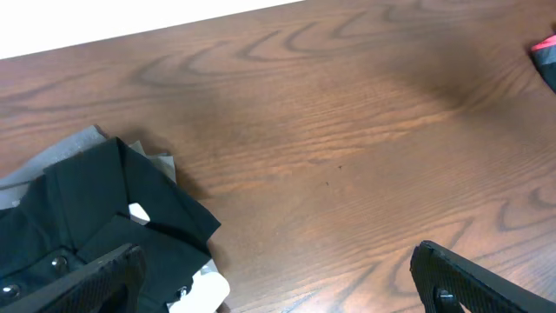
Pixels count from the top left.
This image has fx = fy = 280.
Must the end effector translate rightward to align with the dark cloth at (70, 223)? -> No
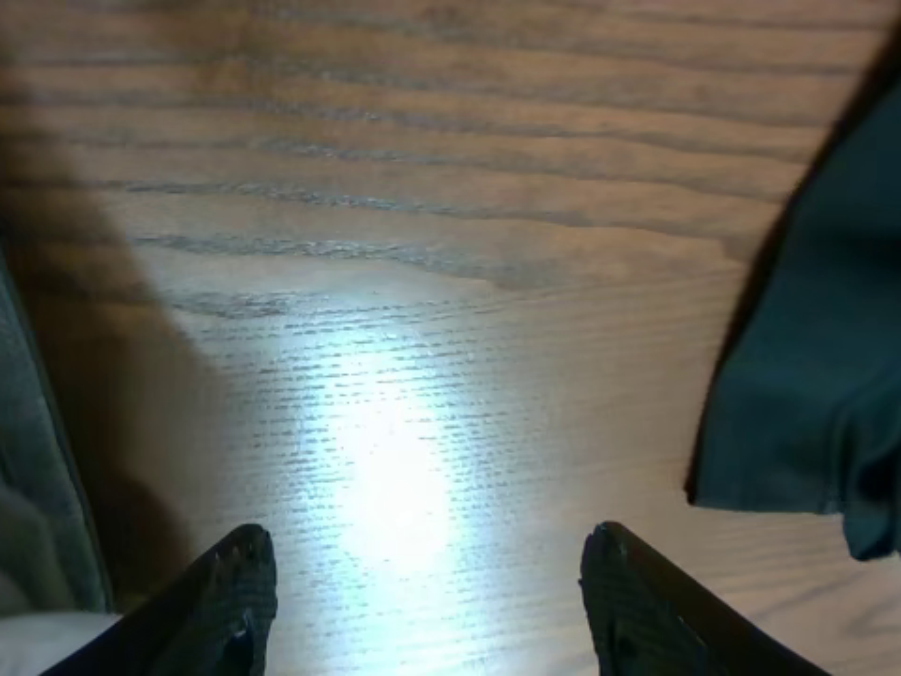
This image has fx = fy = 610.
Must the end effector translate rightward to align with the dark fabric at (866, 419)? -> Yes
